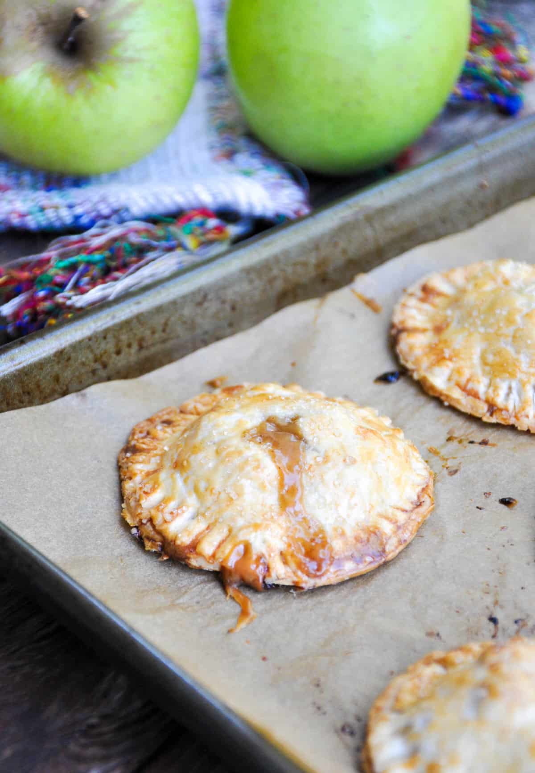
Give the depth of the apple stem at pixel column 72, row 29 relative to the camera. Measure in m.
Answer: It's roughly 0.416 meters from the lens.
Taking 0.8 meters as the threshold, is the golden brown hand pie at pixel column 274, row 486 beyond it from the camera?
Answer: Nope
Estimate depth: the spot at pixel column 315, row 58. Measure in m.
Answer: Maybe 0.434 meters.
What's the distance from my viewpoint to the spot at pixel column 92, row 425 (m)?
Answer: I'd say 0.384 meters.
